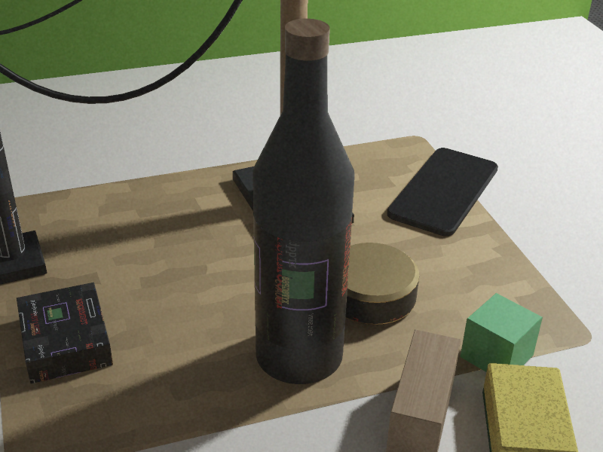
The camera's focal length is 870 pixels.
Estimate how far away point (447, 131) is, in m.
1.077
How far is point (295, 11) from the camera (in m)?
0.805
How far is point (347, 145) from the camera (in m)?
1.046
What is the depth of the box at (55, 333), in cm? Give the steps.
Real size ≈ 6.7 cm
Edges: (22, 340), (104, 324)
Size in pixels = √((104 − 22)² + (340 − 324)²) = 84 px
Distance = focal length × real size ÷ size in pixels = 870 × 6.7 ÷ 84 = 69.4 cm
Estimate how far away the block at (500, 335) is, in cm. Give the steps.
Real size ≈ 6.3 cm
Edges: (483, 369), (517, 304)
Size in pixels = √((517 − 483)² + (369 − 304)²) = 73 px
Distance = focal length × real size ÷ size in pixels = 870 × 6.3 ÷ 73 = 75.1 cm
